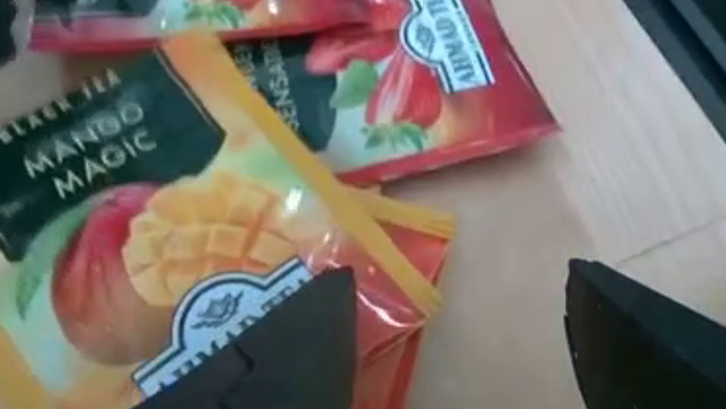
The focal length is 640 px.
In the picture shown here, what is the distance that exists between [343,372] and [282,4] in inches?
3.51

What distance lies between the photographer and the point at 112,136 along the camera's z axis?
0.12m

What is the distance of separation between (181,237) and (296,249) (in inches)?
0.81

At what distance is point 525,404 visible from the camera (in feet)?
0.40

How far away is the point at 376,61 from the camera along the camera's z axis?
143 mm

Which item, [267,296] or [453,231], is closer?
[267,296]

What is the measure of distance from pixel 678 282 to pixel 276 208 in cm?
8.6

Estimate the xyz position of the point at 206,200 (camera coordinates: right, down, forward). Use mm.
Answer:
(-28, -1, 118)

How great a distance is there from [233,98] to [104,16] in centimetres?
4.1

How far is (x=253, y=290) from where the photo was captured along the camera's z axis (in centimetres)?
11.1

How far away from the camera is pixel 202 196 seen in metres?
0.12

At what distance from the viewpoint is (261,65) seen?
14.3cm

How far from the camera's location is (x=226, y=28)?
0.14m

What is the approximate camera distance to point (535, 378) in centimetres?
12.5

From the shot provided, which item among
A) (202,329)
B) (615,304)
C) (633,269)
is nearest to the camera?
(615,304)

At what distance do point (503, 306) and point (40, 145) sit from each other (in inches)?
3.80

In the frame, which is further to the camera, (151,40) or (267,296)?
(151,40)

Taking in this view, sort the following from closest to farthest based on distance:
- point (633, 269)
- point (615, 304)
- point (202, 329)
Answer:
point (615, 304), point (202, 329), point (633, 269)

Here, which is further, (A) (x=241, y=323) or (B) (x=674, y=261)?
(B) (x=674, y=261)

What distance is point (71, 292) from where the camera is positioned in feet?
0.37

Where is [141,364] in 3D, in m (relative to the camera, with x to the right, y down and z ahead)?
(-0.036, 0.026, 0.106)

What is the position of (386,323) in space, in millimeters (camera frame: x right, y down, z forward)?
(4, 20, 110)
